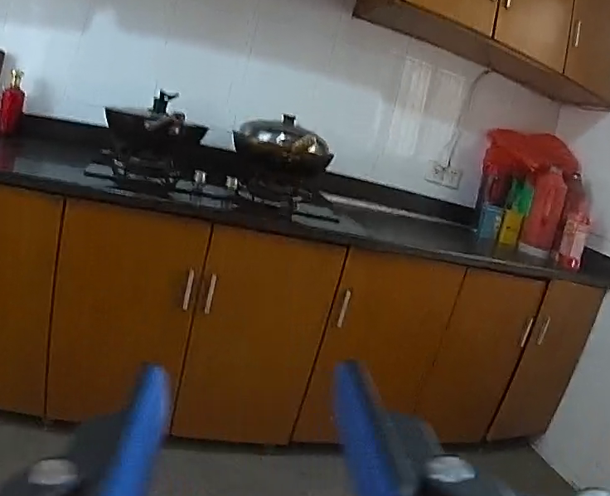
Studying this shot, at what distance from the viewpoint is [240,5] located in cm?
166.2

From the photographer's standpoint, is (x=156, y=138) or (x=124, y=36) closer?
(x=156, y=138)

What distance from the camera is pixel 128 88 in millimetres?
1627

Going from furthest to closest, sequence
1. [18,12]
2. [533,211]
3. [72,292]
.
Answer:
[533,211], [18,12], [72,292]

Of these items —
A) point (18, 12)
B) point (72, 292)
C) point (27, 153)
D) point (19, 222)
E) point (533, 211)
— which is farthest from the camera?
point (533, 211)

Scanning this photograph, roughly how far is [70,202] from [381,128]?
1.23m

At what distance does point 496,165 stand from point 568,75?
1.628 feet

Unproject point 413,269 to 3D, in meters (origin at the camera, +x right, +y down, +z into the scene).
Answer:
(0.322, 0.061, 1.479)

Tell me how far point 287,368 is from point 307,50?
3.681 feet

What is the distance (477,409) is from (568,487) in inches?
22.60

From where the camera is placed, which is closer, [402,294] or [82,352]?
[82,352]

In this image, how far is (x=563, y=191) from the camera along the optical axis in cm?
180.5

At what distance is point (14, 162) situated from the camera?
1193 mm

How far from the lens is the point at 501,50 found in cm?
164.7

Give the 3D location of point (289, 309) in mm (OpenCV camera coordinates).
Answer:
(-41, 170, 1400)

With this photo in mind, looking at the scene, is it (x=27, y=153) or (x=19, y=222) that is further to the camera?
(x=27, y=153)

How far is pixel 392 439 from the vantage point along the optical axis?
0.10 meters

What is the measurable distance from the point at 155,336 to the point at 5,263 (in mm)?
446

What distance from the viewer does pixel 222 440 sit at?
1515mm

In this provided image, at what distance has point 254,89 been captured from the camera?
5.768 ft

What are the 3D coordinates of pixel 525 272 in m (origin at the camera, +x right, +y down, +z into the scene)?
(0.754, 0.081, 1.620)

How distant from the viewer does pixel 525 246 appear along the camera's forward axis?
1902 millimetres

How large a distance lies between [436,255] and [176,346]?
794 millimetres
